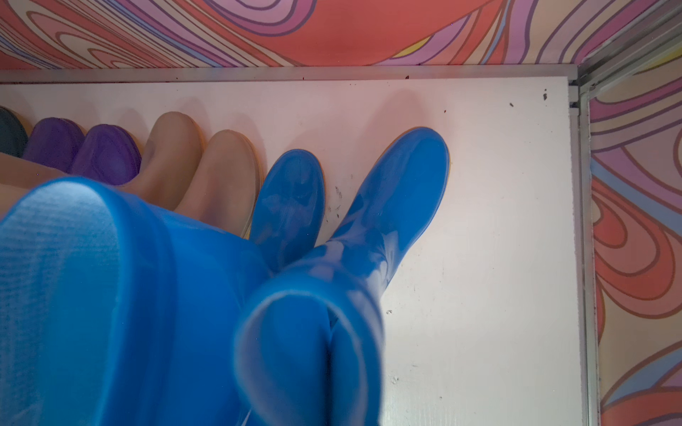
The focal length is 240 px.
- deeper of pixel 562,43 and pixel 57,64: Pixel 57,64.
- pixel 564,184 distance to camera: 12 in.
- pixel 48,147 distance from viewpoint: 13 in.
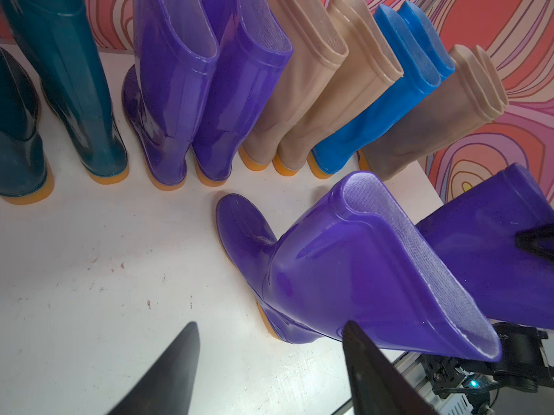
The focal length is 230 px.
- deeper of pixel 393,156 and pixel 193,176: Pixel 393,156.
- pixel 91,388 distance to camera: 11 in.
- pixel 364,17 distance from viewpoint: 12 in.
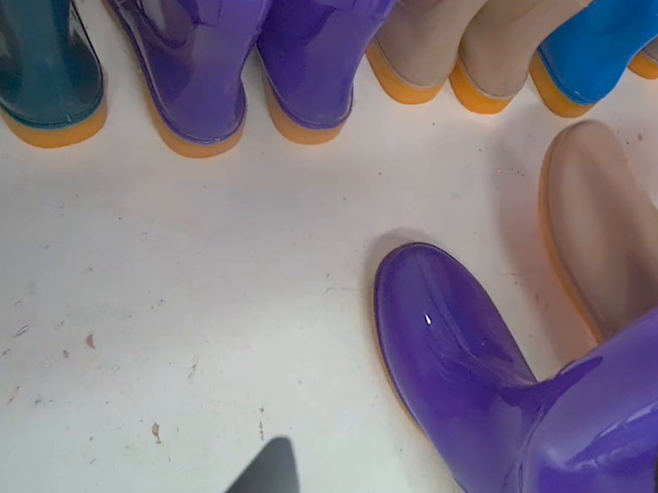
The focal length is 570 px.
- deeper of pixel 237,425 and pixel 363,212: Pixel 363,212.
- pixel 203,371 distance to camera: 15 in.
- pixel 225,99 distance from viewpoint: 15 in.
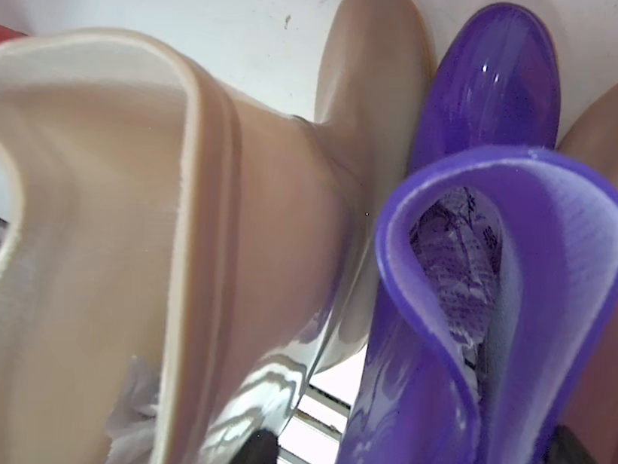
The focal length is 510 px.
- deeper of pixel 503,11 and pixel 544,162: Pixel 503,11.
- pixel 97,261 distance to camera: 6 in.
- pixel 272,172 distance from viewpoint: 6 in.
